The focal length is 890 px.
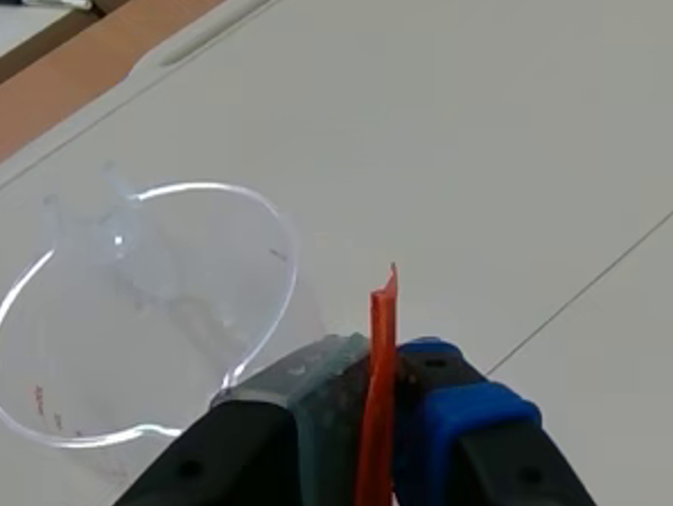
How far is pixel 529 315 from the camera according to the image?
321 millimetres

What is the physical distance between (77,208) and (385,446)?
34.0 centimetres

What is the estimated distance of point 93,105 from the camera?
47.8cm

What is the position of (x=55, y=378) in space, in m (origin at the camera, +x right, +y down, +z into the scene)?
(-0.085, 0.039, 0.281)

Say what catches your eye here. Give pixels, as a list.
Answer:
- empty clear beaker (143,315)

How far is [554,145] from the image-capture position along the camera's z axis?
0.372 metres

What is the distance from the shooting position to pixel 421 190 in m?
0.378

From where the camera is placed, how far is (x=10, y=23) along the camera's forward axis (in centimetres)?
98.9

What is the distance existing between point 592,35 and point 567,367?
18.1 centimetres

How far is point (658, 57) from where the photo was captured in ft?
1.270

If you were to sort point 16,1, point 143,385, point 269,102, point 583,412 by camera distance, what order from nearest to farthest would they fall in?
point 583,412
point 143,385
point 269,102
point 16,1

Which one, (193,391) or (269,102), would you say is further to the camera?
(269,102)

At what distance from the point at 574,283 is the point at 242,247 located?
0.123 m

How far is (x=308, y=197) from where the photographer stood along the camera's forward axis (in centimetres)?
39.4

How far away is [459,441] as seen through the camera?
0.318 ft

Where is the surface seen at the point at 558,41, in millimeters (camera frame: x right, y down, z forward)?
(103, -98, 412)

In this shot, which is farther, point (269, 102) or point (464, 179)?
point (269, 102)

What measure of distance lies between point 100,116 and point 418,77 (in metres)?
0.162
